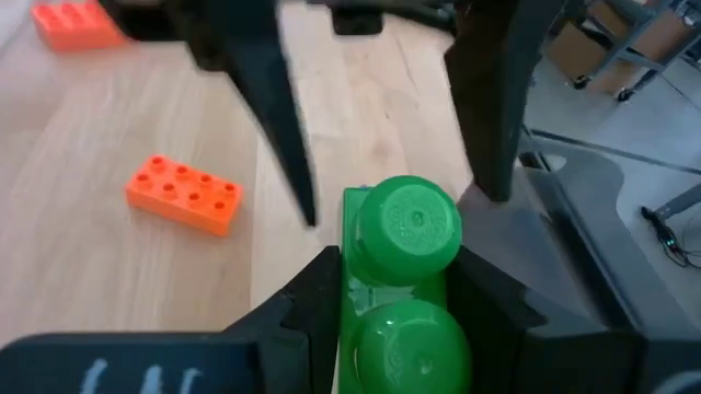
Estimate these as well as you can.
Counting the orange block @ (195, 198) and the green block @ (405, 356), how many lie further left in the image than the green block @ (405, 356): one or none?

One.

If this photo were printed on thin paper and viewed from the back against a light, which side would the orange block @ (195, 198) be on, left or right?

Right.

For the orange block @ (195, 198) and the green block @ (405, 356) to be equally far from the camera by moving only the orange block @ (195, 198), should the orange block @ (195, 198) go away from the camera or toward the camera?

Toward the camera.

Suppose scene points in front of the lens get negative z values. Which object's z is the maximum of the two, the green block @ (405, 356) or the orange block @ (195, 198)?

The green block.

